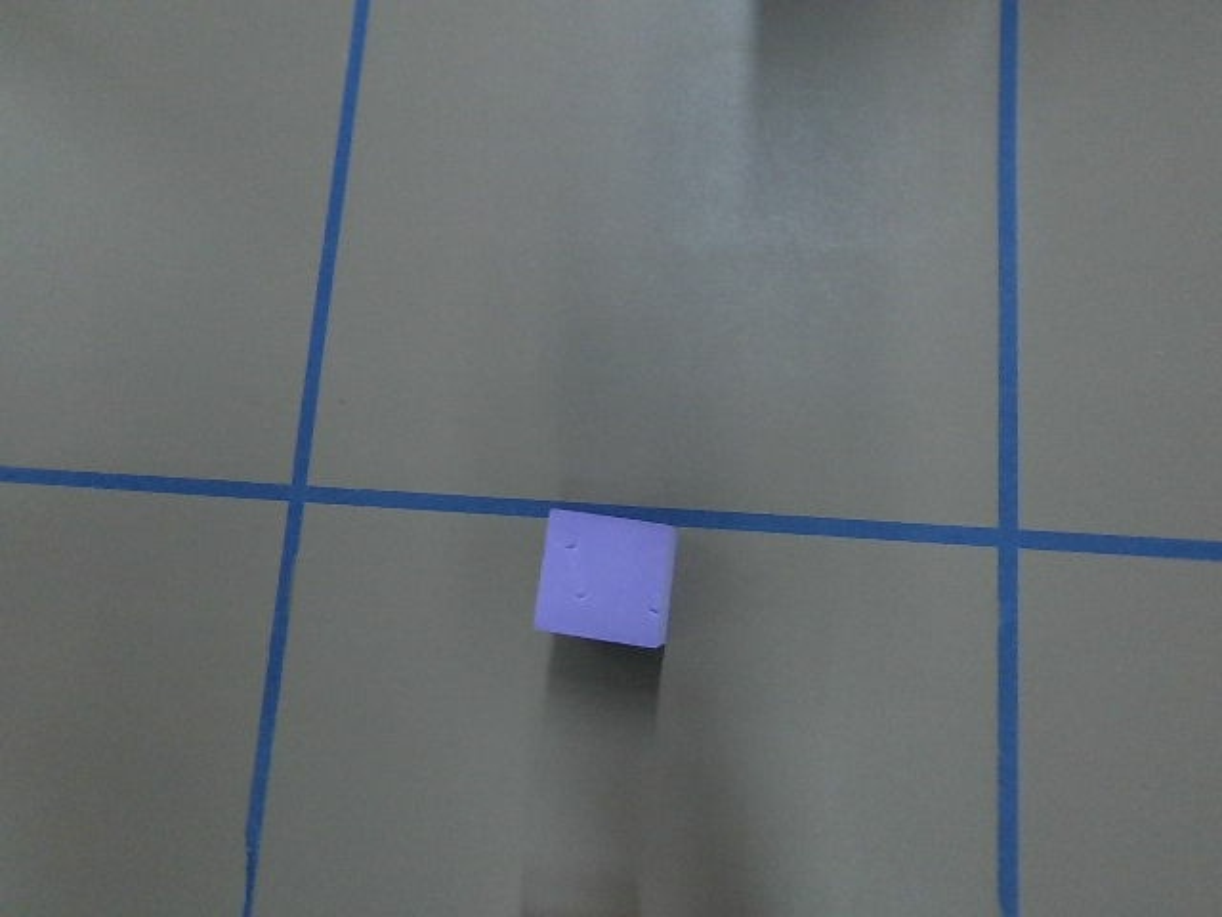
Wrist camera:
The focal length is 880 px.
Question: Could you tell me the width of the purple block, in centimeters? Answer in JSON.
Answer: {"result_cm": 6.3}

